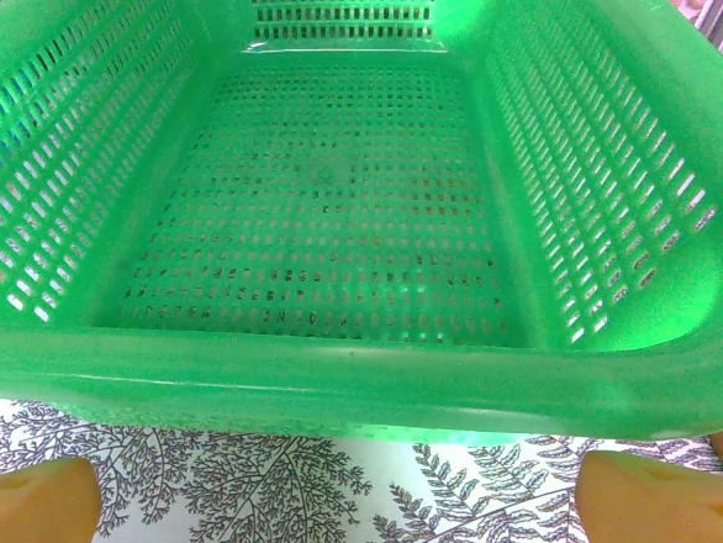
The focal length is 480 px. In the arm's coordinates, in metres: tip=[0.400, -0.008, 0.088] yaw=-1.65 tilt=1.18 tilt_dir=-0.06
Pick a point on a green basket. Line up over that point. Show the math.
Green basket: at (305, 384)
Spot straight below the gripper: (337, 479)
Error right in the picture ≈ -0.005 m
Error up in the picture ≈ 0.007 m
Picture right, in the arm's axes = (cos(yaw), sin(yaw)) = (cos(-1.65), sin(-1.65)) = (-0.079, -0.997)
Picture up, in the arm's axes = (-sin(yaw), cos(yaw)) = (0.997, -0.079)
Move = error right × picture right + error up × picture up = -0.005 × (-0.079, -0.997) + 0.007 × (0.997, -0.079) = (0.007, 0.004) m
Goal = tip + move = (0.400, -0.008) + (0.007, 0.004) = (0.407, -0.004) m
Distance to move = √(0.007² + 0.004²) = 0.008 m
Lined up already (within 0.02 m)? 0.008 < 0.02, so yes
